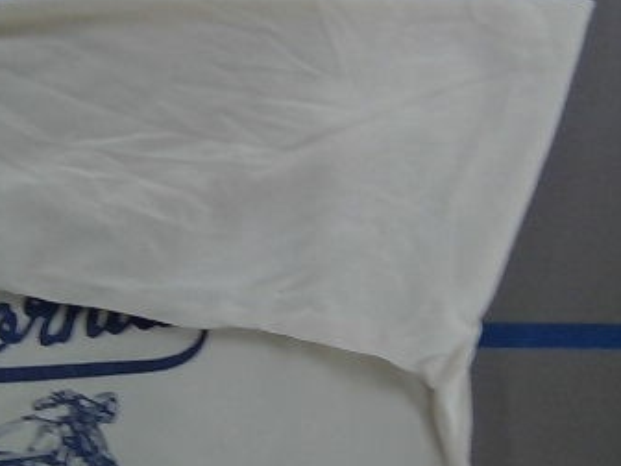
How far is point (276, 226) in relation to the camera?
1.118ft

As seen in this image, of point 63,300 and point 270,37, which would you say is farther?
point 270,37

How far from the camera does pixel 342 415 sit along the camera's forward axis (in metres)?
0.333

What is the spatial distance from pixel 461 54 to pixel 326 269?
0.103 metres

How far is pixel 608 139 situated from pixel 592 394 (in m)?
0.101

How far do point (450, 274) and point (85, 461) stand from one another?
159 millimetres

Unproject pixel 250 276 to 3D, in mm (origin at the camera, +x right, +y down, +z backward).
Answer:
(-24, 17, -336)

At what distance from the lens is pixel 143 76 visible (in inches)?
13.77

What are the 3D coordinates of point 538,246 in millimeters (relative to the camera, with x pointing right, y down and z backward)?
(89, 6, -349)

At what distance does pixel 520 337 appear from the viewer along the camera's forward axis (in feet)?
1.130

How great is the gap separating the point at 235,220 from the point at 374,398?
8.8 cm

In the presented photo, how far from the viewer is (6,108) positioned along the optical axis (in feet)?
1.131

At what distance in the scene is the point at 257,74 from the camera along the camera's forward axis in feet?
1.153

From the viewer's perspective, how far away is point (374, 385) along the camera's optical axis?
333 millimetres

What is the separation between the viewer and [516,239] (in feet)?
1.145

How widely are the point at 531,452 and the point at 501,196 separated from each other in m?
0.099

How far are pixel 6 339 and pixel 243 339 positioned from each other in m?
0.095

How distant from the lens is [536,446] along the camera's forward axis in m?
0.339

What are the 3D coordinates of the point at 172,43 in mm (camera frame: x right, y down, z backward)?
(-57, -79, -353)

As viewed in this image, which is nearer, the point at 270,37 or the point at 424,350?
the point at 424,350
